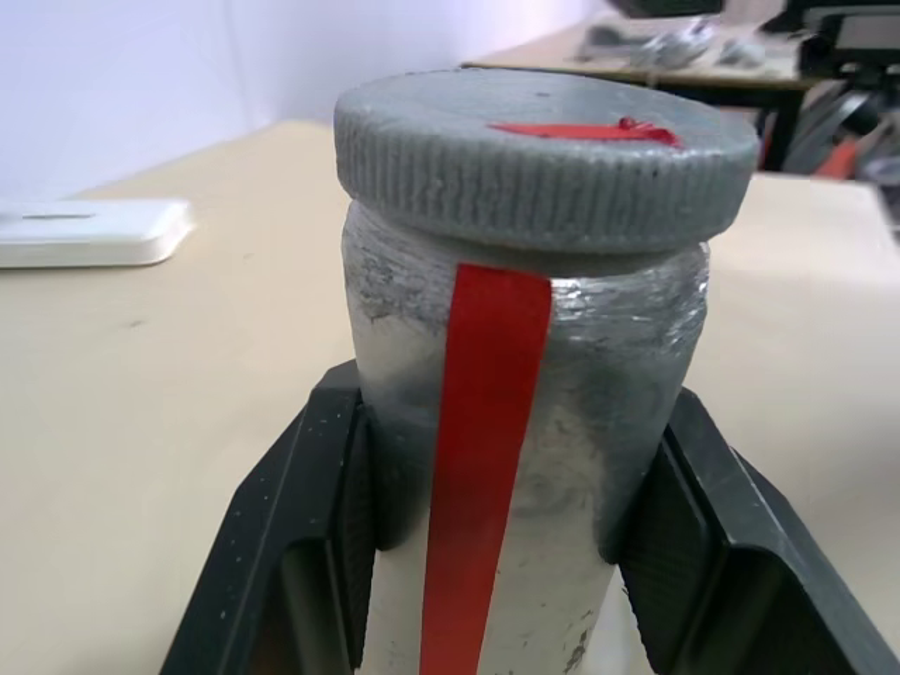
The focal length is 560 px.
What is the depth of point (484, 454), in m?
0.06
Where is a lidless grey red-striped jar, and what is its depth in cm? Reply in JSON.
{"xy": [611, 218], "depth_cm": 5.2}
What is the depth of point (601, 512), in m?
0.07
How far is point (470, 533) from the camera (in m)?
0.07
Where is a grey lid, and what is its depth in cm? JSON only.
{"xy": [414, 132], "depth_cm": 5.3}
